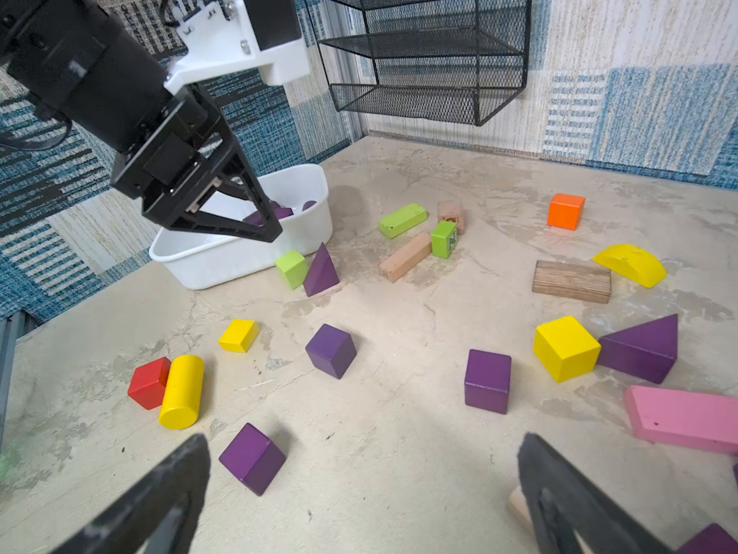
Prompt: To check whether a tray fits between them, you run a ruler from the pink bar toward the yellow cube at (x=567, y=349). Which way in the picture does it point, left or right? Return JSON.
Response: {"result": "left"}

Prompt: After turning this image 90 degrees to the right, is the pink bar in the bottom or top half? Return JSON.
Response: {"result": "bottom"}

